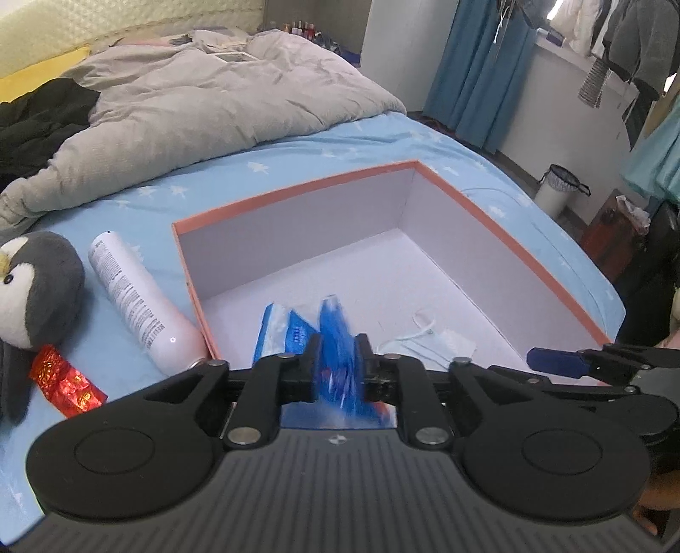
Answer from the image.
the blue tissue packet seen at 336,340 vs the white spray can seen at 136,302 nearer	the blue tissue packet
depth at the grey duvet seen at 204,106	46.5 cm
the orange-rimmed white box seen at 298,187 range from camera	31.8 cm
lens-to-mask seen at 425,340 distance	34.8 cm
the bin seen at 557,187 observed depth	152.7 cm
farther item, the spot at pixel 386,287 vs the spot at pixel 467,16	the spot at pixel 467,16
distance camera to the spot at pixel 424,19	148.3 cm
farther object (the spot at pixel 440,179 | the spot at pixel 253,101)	the spot at pixel 253,101
